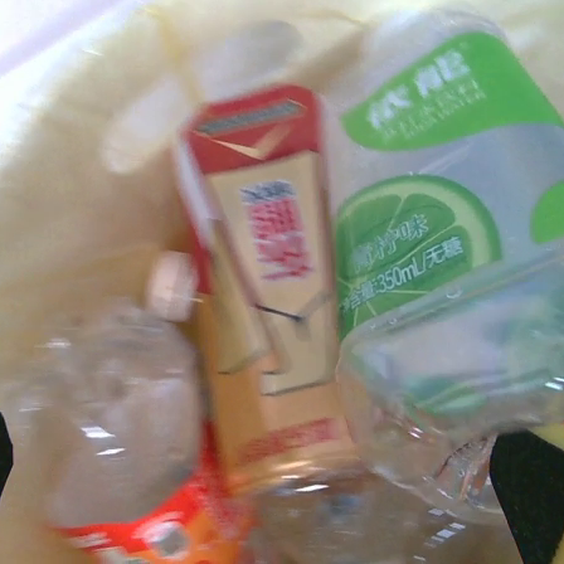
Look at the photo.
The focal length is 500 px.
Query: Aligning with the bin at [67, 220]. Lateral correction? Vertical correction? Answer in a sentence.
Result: In the plane at right angles to the fingers, the tool must move to align with the bin at [67, 220] by 68 mm to the left and 3 mm up.
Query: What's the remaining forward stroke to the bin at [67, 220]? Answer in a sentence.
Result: For the fingertips to be even with the bin at [67, 220], the arm must advance 102 mm.
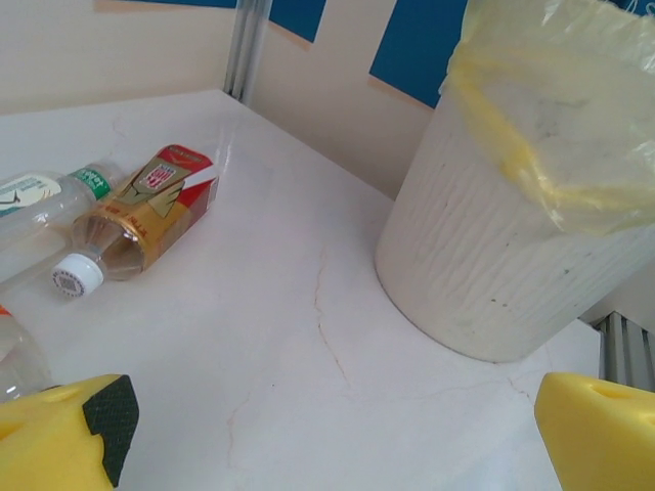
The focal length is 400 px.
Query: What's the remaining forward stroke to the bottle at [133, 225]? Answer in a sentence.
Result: For the fingertips to be even with the bottle at [133, 225], the arm must advance 215 mm.
